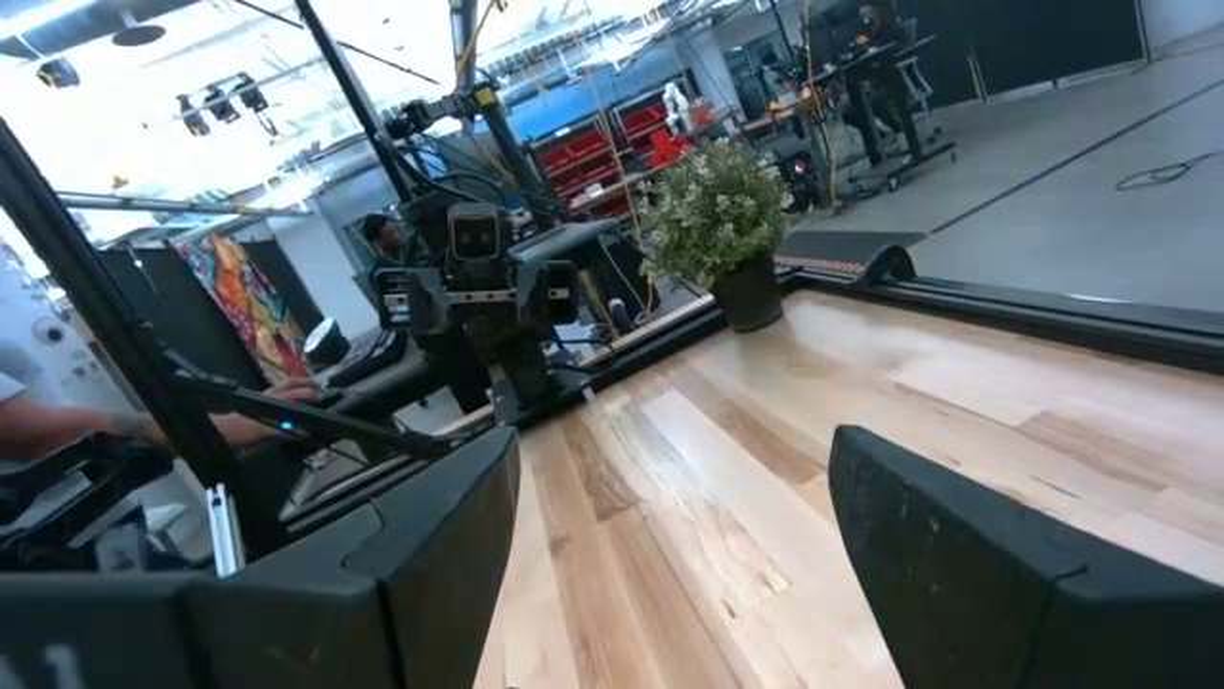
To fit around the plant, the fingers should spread 0.17 m.
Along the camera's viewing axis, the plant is 0.68 m out.
